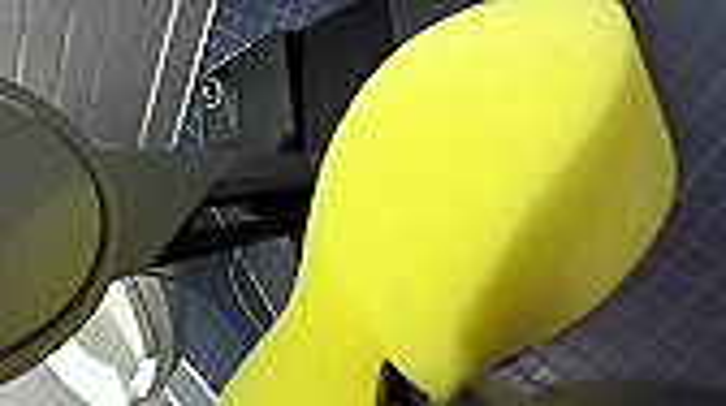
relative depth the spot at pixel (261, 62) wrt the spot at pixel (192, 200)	395 mm
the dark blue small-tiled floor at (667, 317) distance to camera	563 mm
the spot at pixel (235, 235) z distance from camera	298 mm
